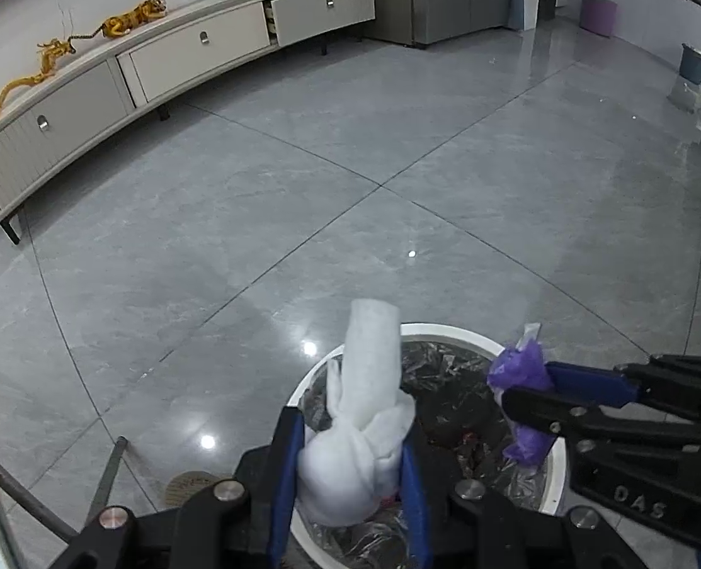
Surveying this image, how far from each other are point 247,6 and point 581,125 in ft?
4.216

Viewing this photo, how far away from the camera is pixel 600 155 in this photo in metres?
0.998

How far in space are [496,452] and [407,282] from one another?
1.366ft

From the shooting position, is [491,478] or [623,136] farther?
[623,136]

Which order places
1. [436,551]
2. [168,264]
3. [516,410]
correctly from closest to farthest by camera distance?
[436,551] → [516,410] → [168,264]

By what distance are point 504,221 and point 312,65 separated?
117.3 centimetres

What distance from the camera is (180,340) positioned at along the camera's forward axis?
0.674 meters

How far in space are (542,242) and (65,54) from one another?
1586 millimetres

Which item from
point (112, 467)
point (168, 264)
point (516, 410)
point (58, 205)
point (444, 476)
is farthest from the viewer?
point (58, 205)

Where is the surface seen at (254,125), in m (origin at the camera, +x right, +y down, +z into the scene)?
(-0.310, -0.523, 1.163)

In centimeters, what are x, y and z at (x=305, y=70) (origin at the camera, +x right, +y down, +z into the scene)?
(-18.4, -90.1, 144.3)

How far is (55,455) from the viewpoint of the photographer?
530 millimetres

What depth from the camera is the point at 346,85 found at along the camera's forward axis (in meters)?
1.316

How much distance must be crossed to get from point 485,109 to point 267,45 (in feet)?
2.885

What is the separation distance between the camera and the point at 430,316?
0.667 m

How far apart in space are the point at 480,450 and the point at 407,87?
1.289 metres

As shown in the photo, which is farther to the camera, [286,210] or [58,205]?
[58,205]

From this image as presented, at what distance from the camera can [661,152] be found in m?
1.052

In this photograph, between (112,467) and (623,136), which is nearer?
(112,467)

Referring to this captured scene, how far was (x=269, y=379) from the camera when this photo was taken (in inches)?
24.16

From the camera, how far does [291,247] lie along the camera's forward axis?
0.795m

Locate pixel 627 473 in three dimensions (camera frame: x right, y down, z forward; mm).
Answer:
(84, 54, 84)

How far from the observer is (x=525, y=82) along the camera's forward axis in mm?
1344
